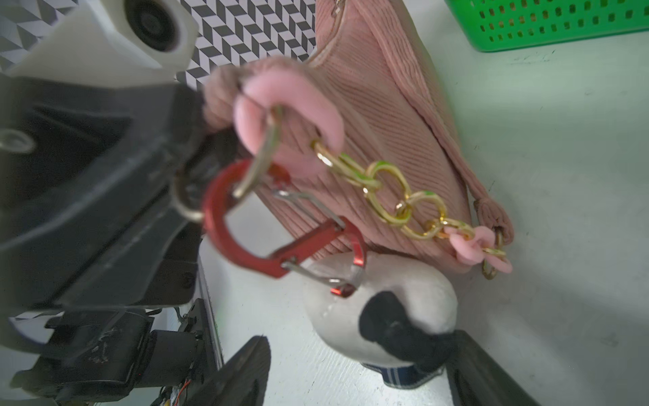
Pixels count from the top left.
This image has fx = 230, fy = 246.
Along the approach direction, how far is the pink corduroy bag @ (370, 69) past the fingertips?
About 9.0 cm along the axis.
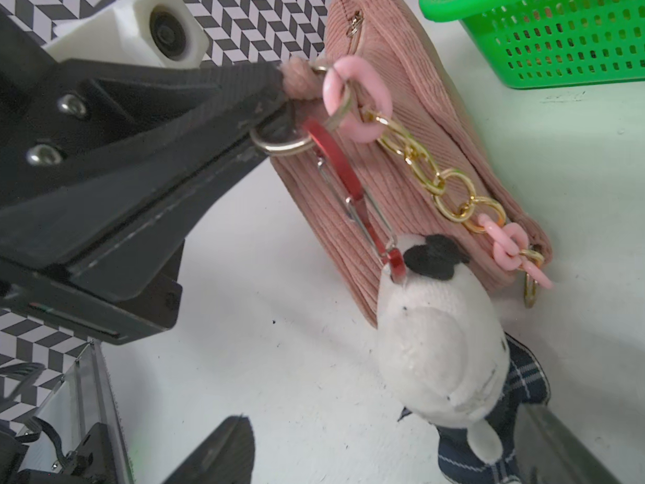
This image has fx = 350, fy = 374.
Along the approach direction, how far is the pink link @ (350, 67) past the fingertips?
About 5.8 cm along the axis.
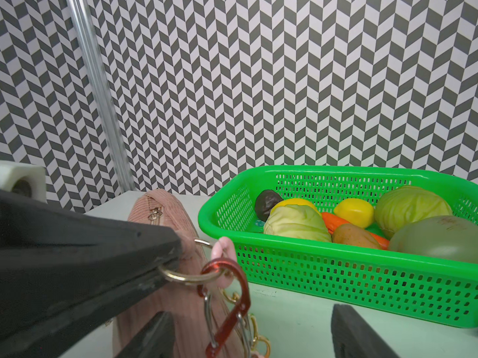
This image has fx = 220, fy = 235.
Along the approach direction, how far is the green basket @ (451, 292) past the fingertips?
About 8.5 cm along the axis.
